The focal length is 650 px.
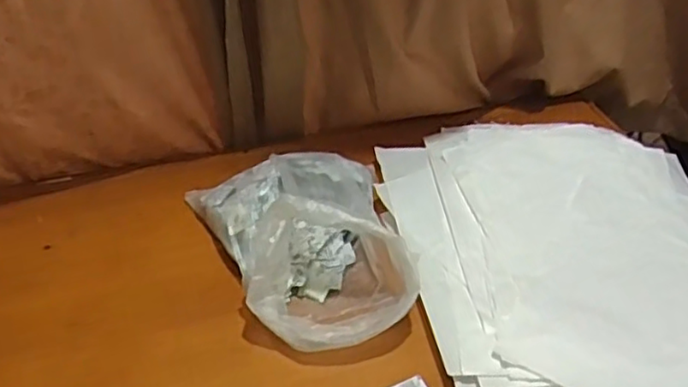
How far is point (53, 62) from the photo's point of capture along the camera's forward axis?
65.9 centimetres

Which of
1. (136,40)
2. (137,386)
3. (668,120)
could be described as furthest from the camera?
(668,120)

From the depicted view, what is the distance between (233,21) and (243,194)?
0.633 ft

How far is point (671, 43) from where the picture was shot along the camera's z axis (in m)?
0.94

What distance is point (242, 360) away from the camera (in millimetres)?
622

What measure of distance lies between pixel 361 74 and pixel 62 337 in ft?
1.49

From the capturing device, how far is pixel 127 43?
680 mm

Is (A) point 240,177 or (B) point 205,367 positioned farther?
(A) point 240,177

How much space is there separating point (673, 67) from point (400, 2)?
49.1 cm

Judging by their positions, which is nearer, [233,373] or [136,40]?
[233,373]

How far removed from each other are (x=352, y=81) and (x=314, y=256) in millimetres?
256

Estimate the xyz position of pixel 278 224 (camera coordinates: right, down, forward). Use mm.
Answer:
(-64, 30, 627)

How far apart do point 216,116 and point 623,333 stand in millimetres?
530

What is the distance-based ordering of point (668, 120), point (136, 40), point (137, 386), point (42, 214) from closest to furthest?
point (137, 386)
point (136, 40)
point (42, 214)
point (668, 120)

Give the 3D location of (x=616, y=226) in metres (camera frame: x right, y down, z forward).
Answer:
(0.304, 0.037, 0.721)

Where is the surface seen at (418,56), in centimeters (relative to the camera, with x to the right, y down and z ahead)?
(9.2, -16.8, 79.3)

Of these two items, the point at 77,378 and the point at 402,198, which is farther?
the point at 402,198

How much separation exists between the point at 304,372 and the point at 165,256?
20.7 centimetres

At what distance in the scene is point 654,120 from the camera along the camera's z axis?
3.353ft

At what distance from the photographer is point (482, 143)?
818 mm

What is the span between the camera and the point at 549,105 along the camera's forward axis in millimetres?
938

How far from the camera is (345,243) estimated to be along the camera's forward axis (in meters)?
0.71

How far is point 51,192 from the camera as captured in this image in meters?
0.79
